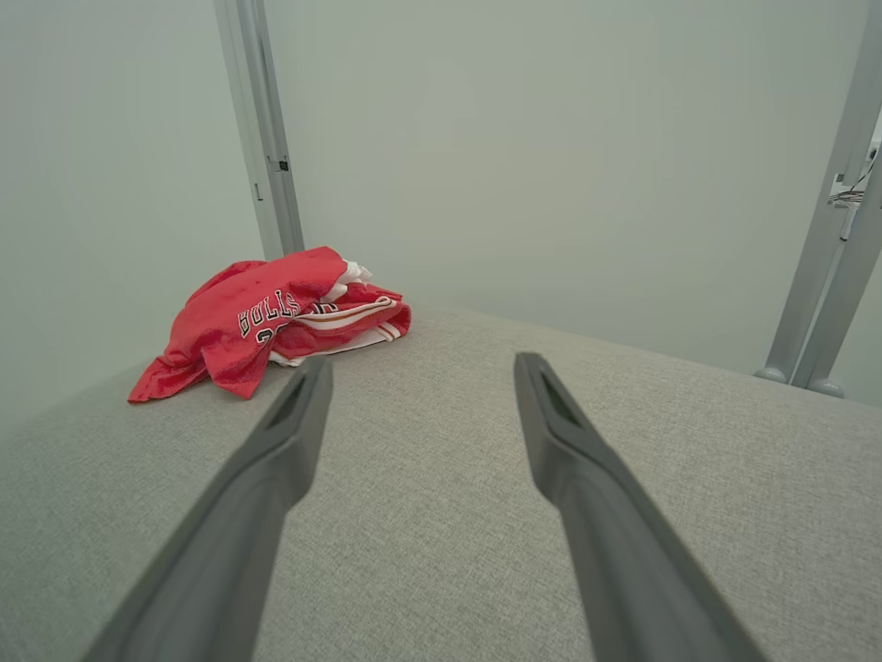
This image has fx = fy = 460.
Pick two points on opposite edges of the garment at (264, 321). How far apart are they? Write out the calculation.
Actual span ≈ 24.1 cm
Edge pixels: (147, 369), (369, 279)
Span in pixels = √((369 − 147)² + (369 − 279)²) = 240 px
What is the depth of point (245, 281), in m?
0.45
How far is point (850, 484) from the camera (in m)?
0.27
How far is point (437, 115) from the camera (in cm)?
79.1
